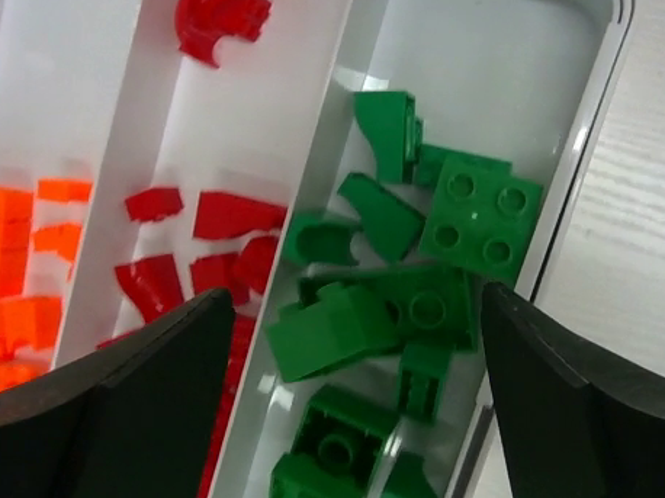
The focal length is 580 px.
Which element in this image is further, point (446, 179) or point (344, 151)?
point (344, 151)

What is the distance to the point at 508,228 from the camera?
169 mm

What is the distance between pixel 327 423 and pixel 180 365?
108 mm

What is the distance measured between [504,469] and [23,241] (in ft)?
0.757

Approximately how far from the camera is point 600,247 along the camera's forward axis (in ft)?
0.651

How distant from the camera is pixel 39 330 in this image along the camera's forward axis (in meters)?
0.262

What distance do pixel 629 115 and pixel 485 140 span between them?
5.1 centimetres

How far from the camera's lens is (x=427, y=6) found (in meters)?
0.202

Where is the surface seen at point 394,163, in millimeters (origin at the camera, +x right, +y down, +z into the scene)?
(21, -30, 196)

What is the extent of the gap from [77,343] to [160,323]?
14.5 cm

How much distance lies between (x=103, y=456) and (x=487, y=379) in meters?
0.116

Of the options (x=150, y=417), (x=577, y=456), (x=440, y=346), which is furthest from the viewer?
(x=440, y=346)

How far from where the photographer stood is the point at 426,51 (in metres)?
0.204

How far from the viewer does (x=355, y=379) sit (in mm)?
223

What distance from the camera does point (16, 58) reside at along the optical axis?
27.0cm

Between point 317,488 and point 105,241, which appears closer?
point 317,488

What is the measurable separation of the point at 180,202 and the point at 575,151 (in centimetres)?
15.8

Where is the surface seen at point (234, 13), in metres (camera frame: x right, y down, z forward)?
(-0.037, -0.088, 0.214)

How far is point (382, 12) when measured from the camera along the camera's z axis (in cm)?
20.5

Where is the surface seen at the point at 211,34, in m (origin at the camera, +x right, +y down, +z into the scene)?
(-0.047, -0.083, 0.221)

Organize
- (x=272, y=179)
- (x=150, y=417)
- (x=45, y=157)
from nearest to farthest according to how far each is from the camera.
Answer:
(x=150, y=417) < (x=272, y=179) < (x=45, y=157)

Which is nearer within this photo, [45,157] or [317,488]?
[317,488]

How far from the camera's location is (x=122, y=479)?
0.294 ft
